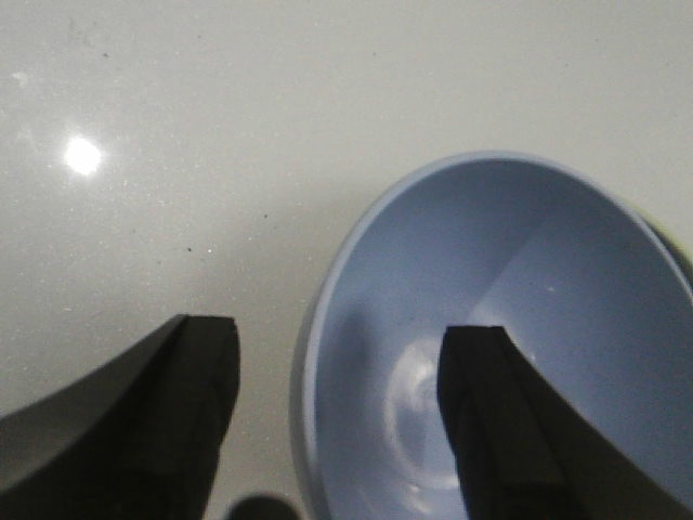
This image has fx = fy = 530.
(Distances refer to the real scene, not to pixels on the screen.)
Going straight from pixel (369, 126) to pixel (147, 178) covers 0.095 m.
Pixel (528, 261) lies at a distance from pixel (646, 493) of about 0.124 m.
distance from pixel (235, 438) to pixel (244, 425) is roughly 0.005 m
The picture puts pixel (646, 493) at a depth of 0.069 m.
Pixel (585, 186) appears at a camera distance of 0.164 m.
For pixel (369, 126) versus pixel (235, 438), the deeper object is pixel (369, 126).
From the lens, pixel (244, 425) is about 0.200 m away.
